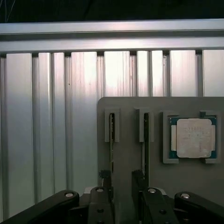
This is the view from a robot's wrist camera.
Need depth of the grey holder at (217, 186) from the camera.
214 millimeters
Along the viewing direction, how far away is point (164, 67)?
225 millimeters
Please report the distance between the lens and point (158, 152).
213 millimeters
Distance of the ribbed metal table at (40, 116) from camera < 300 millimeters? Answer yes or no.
yes
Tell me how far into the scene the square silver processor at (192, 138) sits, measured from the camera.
201 millimeters
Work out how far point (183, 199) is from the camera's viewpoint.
100 millimeters
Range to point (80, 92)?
221 millimeters
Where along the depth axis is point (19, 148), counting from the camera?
217 millimeters
